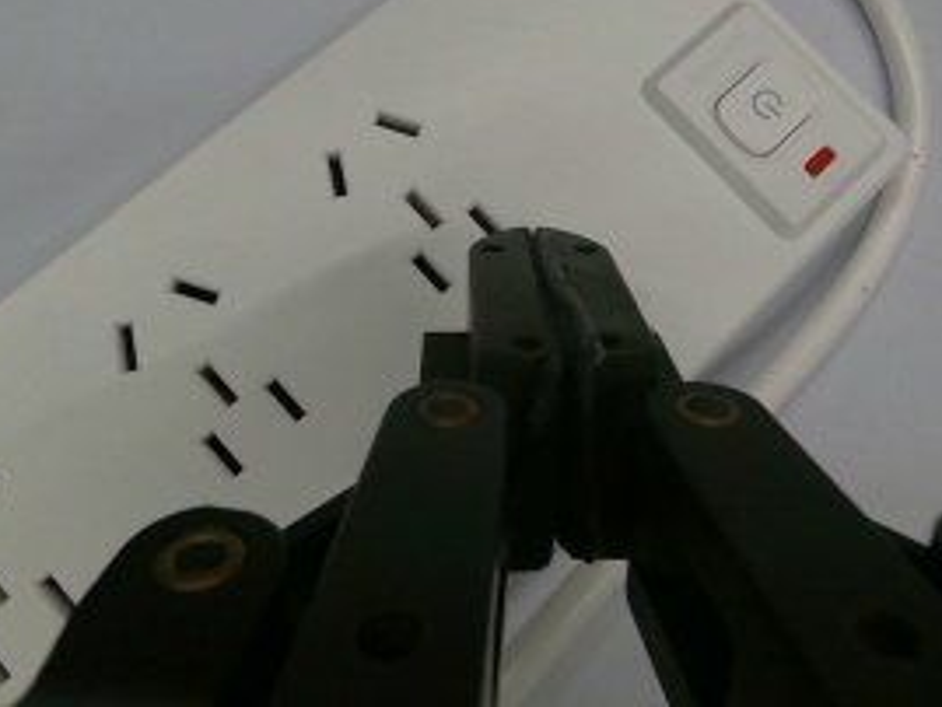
Question: How wide is the power button where the fingers would close on it (cm)?
Answer: 1.2 cm

Question: What depth would a depth sensor at the camera report for the small red indicator?
A: 7.9 cm
B: 13.4 cm
C: 4.6 cm
D: 22.8 cm
Answer: B

Question: Estimate the distance that separates the power strip at pixel [579, 89] and the small red indicator at pixel [821, 159].
A: 8.1 cm
B: 4.4 cm
Answer: B

